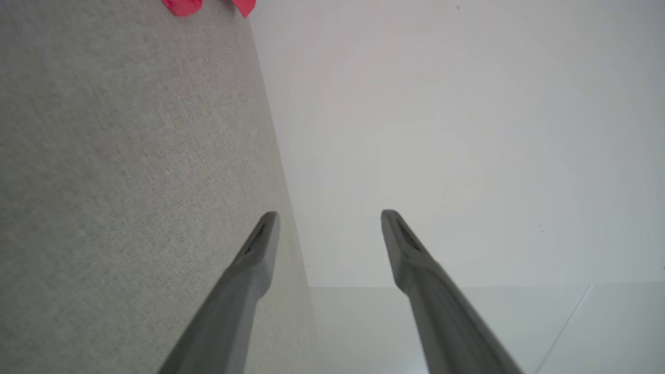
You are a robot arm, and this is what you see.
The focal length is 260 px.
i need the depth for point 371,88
526mm.
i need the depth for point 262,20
486mm.
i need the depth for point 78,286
118mm.
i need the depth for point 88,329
122mm.
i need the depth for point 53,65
106mm.
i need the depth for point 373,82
518mm.
